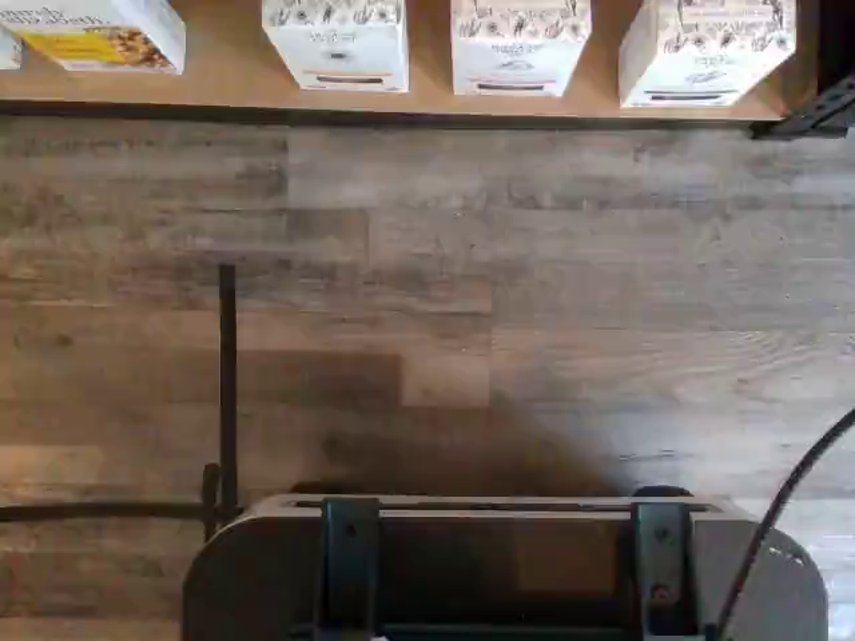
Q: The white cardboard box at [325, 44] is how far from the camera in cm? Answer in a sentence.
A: The white cardboard box at [325, 44] has a depth from the camera of 75.5 centimeters.
